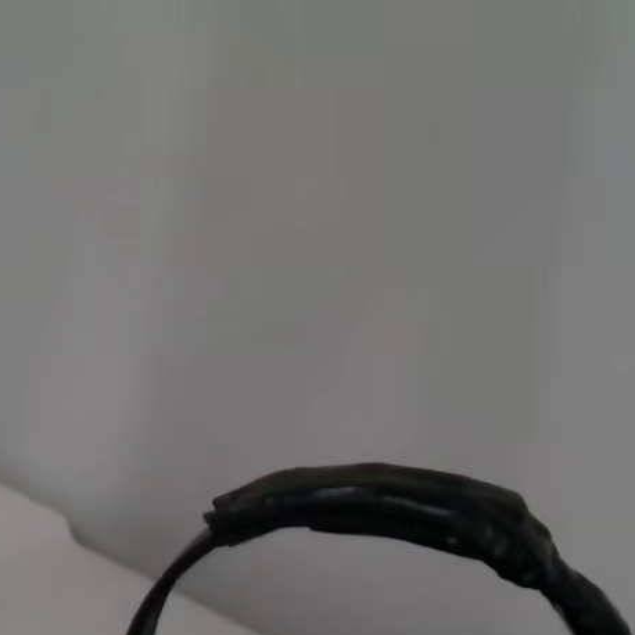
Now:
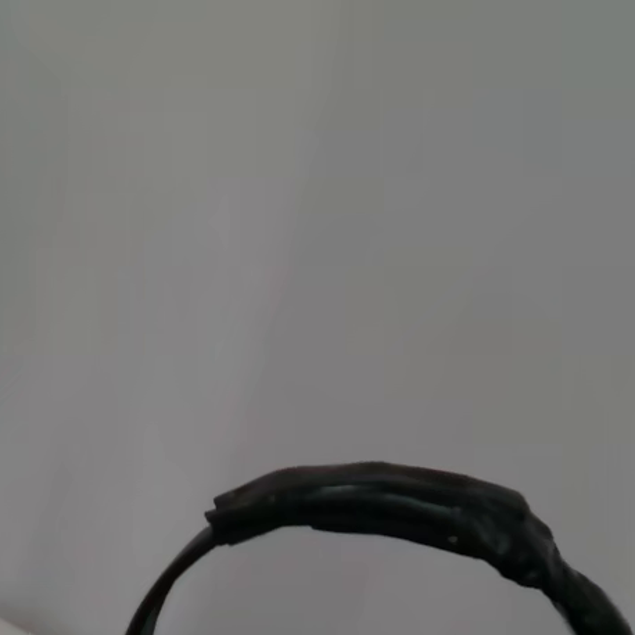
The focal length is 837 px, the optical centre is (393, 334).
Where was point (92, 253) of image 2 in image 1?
[17, 83]
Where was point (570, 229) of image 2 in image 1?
[490, 27]
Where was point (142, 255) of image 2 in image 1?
[66, 83]
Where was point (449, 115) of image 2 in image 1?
out of view
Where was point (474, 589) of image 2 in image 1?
[393, 399]
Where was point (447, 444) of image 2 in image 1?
[368, 259]
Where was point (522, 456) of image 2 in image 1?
[439, 267]
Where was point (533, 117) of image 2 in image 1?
out of view
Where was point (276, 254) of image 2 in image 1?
[199, 73]
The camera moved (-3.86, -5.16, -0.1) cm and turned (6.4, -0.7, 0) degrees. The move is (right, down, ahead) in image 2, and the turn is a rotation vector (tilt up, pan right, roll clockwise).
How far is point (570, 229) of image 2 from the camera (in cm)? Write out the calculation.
Same point in image 1: (490, 27)
Lens distortion: small
Corrected for the turn = (490, 27) rotated by (-6.4, 0.7, 0) degrees = (497, 129)
Parallax in y = 129 - 229 = -100 px
Pixels from centre = 129 - 334 = -205 px
Depth = (focal length × move down - pixels from centre × move ahead) / parallax = (837 × (-5.16) - (-205) × (-0.1)) / (-100) = (-4318.92 - 20.5) / (-100) = -4339.42 / (-100) = 43.4 cm
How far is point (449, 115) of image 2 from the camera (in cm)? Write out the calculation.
Same point in image 1: out of view, so can't triangulate
Estimated depth ≈ 48.6 cm
